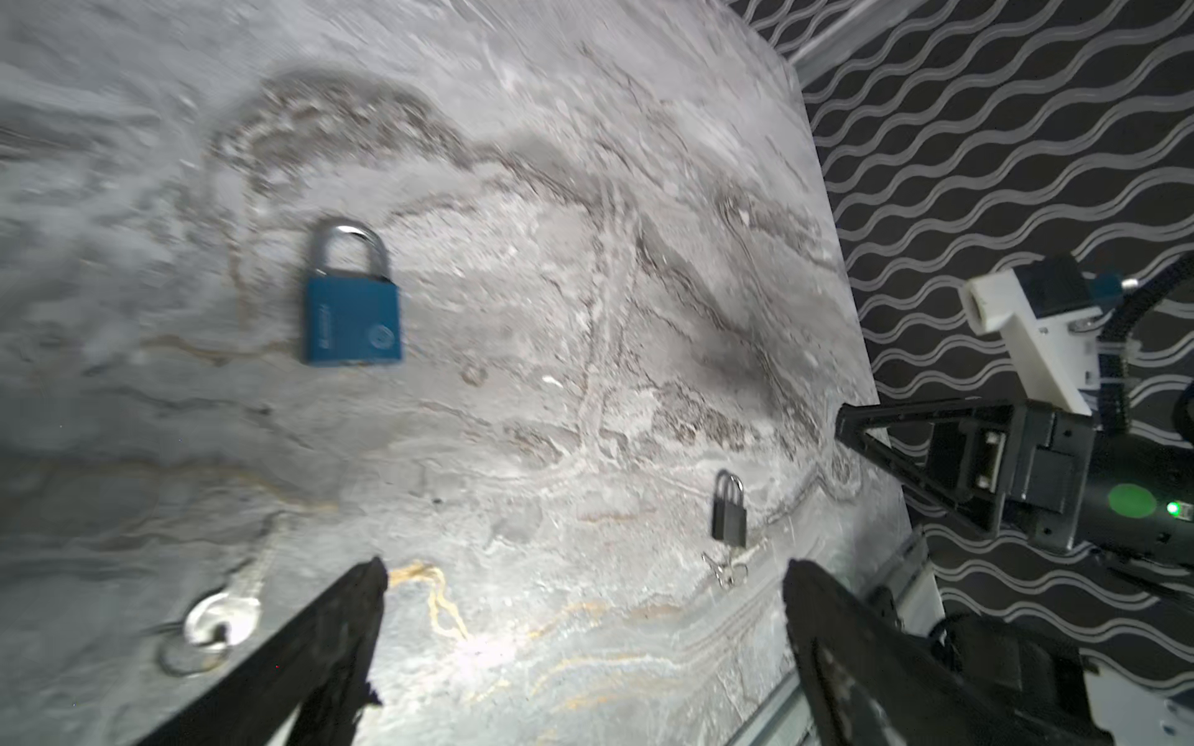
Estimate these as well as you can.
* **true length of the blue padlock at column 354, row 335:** 6.5 cm.
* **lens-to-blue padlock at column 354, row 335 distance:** 17.9 cm.
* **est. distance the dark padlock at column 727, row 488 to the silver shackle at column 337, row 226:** 31.8 cm.
